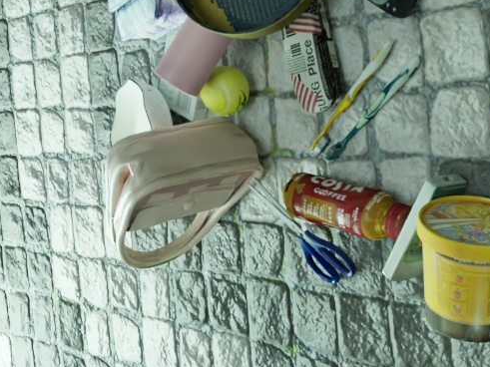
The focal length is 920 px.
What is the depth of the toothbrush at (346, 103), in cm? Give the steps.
Edge pixels: (392, 40), (311, 149)
Actual span parallel to the image plane ≈ 16.2 cm
Apparent span = √((392 - 311)² + (149 - 40)²) = 136 px
Distance = focal length · actual span / apparent span = 920 · 16.2 / 136 = 109.6 cm
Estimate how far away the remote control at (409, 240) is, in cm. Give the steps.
Edge pixels: (451, 174), (394, 281)
Actual span parallel to the image plane ≈ 13.3 cm
Apparent span = √((451 - 394)² + (281 - 174)²) = 121 px
Distance = focal length · actual span / apparent span = 920 · 13.3 / 121 = 101.1 cm
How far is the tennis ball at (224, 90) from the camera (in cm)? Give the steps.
Edge pixels: (240, 71), (212, 112)
Actual span parallel to the image plane ≈ 6.7 cm
Apparent span = √((240 - 212)² + (112 - 71)²) = 50 px
Distance = focal length · actual span / apparent span = 920 · 6.7 / 50 = 123.3 cm
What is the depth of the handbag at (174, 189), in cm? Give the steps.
Edge pixels: (104, 175), (262, 175)
Actual span parallel to the image plane ≈ 21.0 cm
Apparent span = 262 - 104 = 158 px
Distance = focal length · actual span / apparent span = 920 · 21.0 / 158 = 122.3 cm
